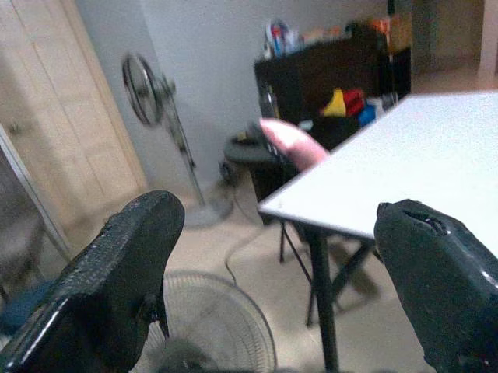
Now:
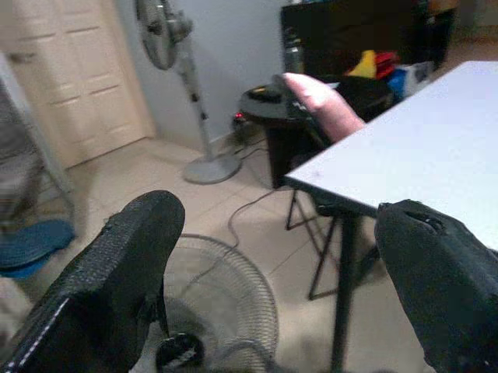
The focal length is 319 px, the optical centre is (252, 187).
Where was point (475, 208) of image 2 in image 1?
hidden
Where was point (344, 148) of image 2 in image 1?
[308, 178]
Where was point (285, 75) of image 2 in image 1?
[260, 121]
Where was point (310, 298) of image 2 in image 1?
[308, 324]
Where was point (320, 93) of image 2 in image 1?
[291, 135]
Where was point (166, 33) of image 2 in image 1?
[152, 95]
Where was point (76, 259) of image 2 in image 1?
on the gripper
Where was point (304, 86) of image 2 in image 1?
[276, 131]
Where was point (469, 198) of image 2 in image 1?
hidden
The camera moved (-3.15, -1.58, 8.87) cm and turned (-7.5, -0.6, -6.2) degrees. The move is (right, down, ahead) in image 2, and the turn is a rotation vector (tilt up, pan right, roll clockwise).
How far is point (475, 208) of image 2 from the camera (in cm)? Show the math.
Same point in image 1: hidden, so can't triangulate
Depth ~ 35.1 cm
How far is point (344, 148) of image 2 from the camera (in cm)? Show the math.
Same point in image 1: (308, 178)
Lens distortion: small
Without the rotation = (308, 178) rotated by (7.5, 0.6, 6.2) degrees = (315, 142)
Parallax in x = 315 - 344 = -29 px
Pixels from centre = 315 - 252 = 63 px
Depth = (focal length * move right - pixels from centre * move ahead) / parallax = (319 * (-3.15) - 63 * 8.87) / (-29) = (-1004.85 - 558.81) / (-29) = -1563.66 / (-29) = 53.9 cm
